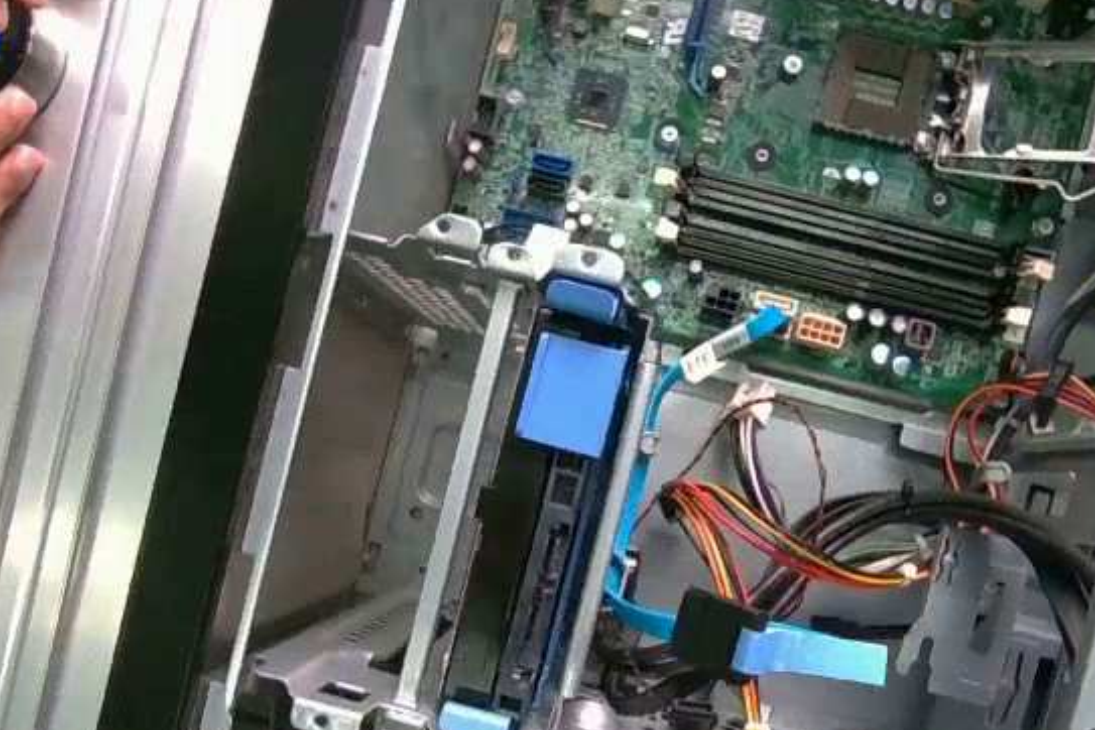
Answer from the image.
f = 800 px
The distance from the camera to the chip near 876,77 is 33cm.
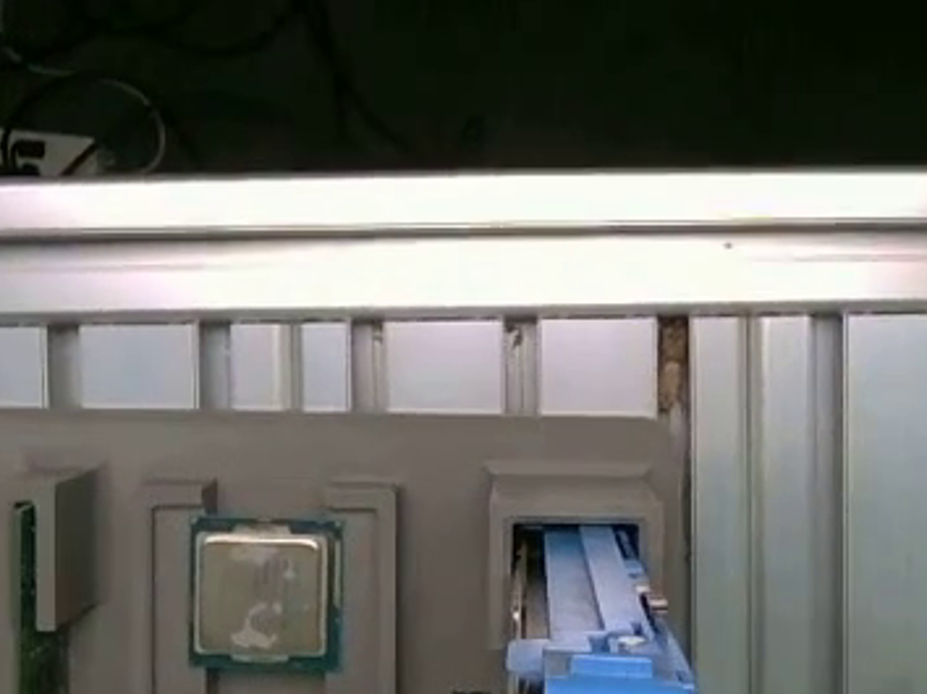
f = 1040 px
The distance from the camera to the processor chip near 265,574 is 25cm.
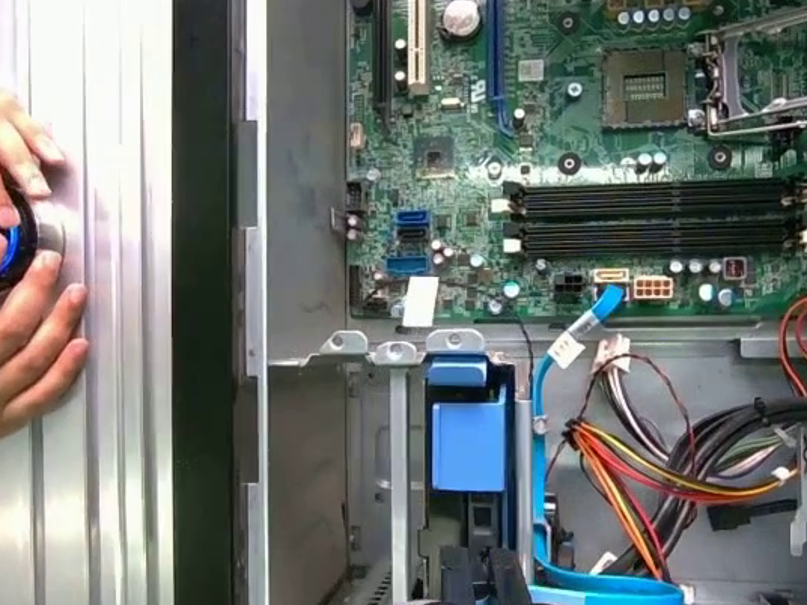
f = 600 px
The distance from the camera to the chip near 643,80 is 31cm.
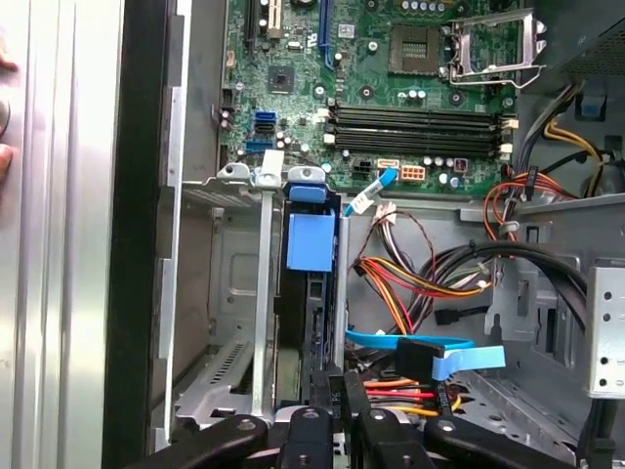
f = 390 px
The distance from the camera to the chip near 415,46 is 32cm.
